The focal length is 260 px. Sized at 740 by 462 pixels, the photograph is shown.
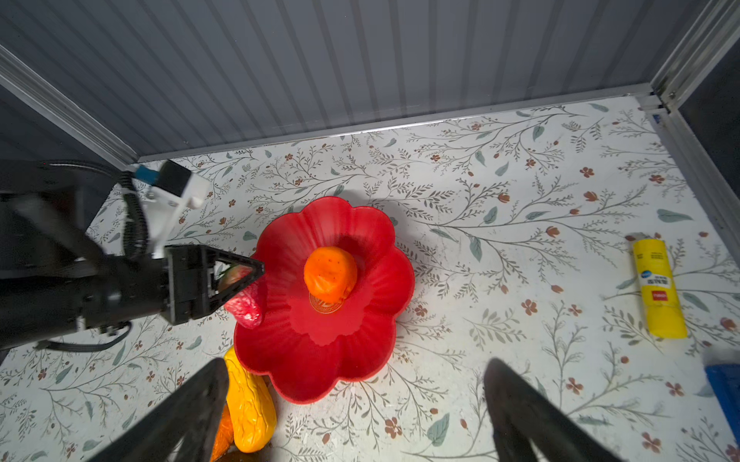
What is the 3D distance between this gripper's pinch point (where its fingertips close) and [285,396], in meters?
0.246

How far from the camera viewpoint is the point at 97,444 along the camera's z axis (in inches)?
14.51

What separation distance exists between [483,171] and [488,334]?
23.3 centimetres

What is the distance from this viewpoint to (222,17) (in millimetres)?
426

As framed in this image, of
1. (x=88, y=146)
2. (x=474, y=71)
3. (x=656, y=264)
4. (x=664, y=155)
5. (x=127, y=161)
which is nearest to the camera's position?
(x=656, y=264)

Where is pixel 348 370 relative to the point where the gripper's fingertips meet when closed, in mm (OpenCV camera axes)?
(-10, 104, 200)

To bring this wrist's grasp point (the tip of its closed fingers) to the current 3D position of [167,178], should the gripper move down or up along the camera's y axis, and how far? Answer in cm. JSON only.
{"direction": "up", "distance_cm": 9.5}

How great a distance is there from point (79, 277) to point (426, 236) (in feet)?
1.224

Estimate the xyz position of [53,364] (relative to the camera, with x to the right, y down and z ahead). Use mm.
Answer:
(-533, 230, 453)

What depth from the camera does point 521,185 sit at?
388mm

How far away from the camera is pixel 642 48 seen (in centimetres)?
39.8

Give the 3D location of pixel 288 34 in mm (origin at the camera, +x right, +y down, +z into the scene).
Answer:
(-117, -301, 436)

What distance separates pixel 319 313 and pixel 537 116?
0.468 meters

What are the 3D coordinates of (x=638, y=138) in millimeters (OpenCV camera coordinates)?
(406, -117, 374)

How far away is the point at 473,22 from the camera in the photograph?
39.4cm

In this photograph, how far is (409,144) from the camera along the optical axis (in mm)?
483

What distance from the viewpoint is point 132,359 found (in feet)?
1.371

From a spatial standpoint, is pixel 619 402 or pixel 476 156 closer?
pixel 619 402

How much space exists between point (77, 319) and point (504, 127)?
0.577 m

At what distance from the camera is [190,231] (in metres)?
0.522

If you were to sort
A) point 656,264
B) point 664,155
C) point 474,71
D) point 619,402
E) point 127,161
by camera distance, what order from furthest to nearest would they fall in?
point 127,161 → point 474,71 → point 664,155 → point 656,264 → point 619,402

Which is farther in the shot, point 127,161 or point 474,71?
point 127,161

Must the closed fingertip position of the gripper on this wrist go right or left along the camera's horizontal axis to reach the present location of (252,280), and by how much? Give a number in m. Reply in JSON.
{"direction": "left", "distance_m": 0.120}

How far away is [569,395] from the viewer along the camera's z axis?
26.7 centimetres

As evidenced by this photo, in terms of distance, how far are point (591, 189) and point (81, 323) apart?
0.586 m

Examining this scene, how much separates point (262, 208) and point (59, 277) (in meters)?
0.315

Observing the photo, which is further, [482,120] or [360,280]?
[482,120]
